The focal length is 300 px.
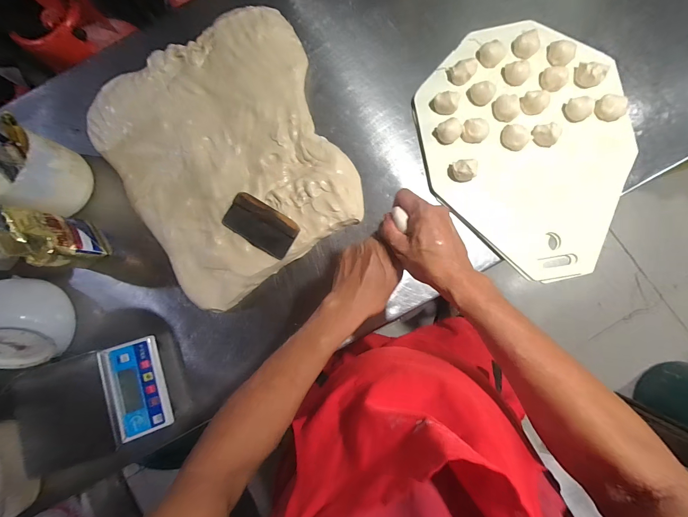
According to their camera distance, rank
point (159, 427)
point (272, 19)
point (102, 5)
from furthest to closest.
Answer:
1. point (102, 5)
2. point (272, 19)
3. point (159, 427)

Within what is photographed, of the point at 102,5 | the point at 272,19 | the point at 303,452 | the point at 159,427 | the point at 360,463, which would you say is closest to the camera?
the point at 360,463

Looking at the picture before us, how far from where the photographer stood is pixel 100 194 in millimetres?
679

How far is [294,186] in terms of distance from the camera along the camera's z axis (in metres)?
0.610

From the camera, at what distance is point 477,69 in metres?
0.626

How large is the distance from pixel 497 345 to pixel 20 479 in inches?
34.89

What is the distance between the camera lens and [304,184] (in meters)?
0.608

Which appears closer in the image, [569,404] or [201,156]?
[569,404]

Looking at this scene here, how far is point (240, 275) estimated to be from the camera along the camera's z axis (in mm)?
602

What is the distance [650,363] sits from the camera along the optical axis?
4.149 feet

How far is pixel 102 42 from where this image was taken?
850 millimetres

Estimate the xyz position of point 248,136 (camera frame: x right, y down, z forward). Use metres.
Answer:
(-0.200, -0.256, 0.625)

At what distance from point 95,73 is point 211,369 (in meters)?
0.780

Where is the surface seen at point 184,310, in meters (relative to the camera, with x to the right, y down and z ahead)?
(-0.336, 0.110, 0.630)

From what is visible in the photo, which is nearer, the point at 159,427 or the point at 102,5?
the point at 159,427

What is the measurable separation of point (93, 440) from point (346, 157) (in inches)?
32.88

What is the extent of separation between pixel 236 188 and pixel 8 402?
2.069 feet

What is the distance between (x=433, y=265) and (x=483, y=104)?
0.453 meters

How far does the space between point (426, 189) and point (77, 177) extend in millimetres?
723

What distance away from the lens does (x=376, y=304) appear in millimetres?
384

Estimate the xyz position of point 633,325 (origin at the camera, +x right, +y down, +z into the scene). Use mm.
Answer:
(1261, 290, 1302)

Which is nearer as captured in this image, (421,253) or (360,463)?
(360,463)

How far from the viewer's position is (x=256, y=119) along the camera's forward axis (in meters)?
0.619
